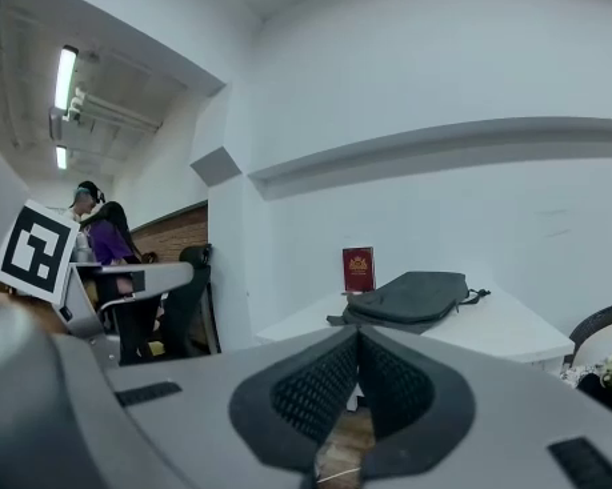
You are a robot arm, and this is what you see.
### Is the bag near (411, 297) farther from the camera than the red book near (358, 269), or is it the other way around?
The red book.

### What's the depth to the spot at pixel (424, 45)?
The spot at pixel (424, 45) sits about 64.2 cm away.

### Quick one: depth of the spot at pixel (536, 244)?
It's about 54.9 cm away.

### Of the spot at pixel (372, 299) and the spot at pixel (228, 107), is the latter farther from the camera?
Yes.

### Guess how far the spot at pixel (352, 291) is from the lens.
Around 103.5 cm.

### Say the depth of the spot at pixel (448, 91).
Roughly 61.3 cm from the viewpoint.

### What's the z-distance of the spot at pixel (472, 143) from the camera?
The depth is 69.1 cm.

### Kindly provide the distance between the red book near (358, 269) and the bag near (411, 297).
It's about 43.6 cm.

